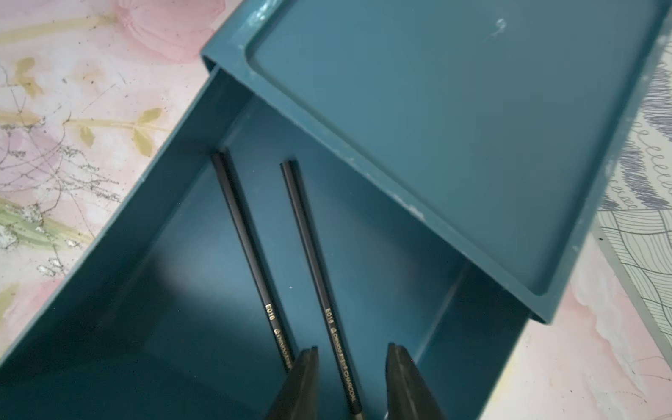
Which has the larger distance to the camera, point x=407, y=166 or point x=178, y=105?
Point x=178, y=105.
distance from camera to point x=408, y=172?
About 0.121 meters from the camera.
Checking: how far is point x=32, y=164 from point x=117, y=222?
I get 0.272 meters.
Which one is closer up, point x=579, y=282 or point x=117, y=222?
Point x=117, y=222, I think.
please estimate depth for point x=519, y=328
The camera is 0.139 meters from point x=519, y=328.
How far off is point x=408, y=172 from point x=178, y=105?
That's roughly 0.291 meters.
